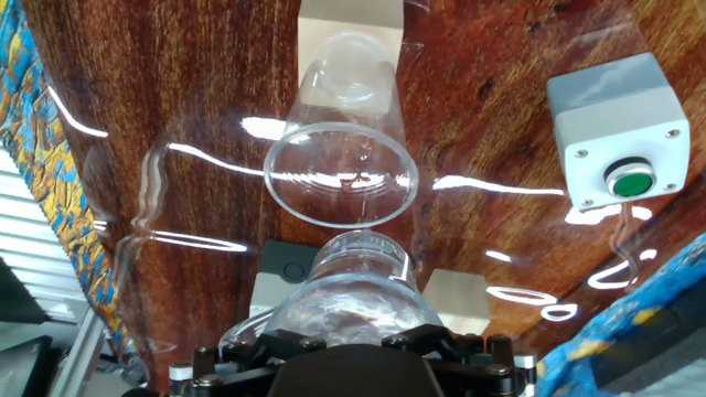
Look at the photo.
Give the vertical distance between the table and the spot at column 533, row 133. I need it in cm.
0.0 centimeters
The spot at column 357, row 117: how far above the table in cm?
14.0 centimeters
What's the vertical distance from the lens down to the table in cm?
31.3 centimeters
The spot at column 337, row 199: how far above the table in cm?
14.3 centimeters
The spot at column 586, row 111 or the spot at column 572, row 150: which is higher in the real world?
The spot at column 572, row 150
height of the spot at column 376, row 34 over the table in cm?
6.0 centimeters
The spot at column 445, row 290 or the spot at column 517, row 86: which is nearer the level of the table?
The spot at column 517, row 86
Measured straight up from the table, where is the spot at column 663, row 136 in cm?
7.3 centimeters
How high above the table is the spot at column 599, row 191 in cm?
7.4 centimeters
